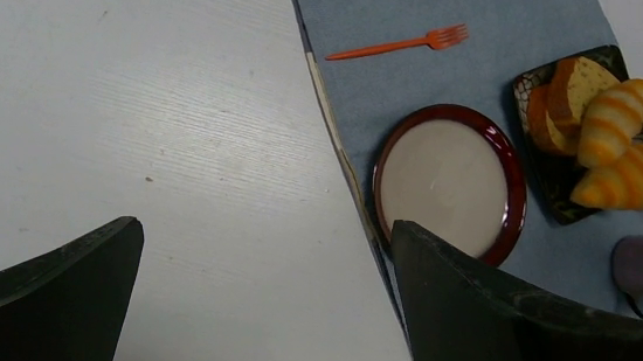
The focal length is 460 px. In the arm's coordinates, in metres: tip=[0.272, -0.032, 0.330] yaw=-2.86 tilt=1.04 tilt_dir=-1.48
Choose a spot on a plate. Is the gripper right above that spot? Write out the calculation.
Plate: at (447, 173)
Where the gripper would land: (177, 233)
Error right in the image ≈ 0.303 m
Error up in the image ≈ 0.071 m
Image right, in the arm's axes = (cos(yaw), sin(yaw)) = (cos(-2.86), sin(-2.86)) = (-0.961, -0.278)
Image up, in the arm's axes = (-sin(yaw), cos(yaw)) = (0.278, -0.961)
Move = error right × image right + error up × image up = 0.303 × (-0.961, -0.278) + 0.071 × (0.278, -0.961) = (-0.271, -0.152) m
Target = tip + move = (0.272, -0.032) + (-0.271, -0.152) = (0.001, -0.184) m
Length of the move = √((-0.271)² + (-0.152)²) = 0.311 m
Lined up (within 0.02 m)? 0.311 ≥ 0.02, so no
